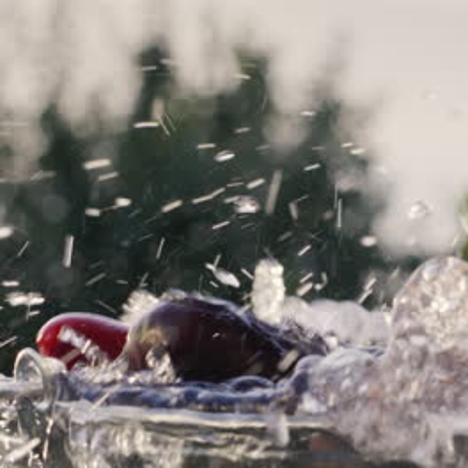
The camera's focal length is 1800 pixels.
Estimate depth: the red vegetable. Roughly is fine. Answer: 35 in
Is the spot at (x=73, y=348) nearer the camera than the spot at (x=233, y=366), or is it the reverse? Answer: The spot at (x=233, y=366)
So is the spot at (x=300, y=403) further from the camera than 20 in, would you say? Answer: Yes
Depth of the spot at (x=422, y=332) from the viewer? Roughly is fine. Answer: 25 in
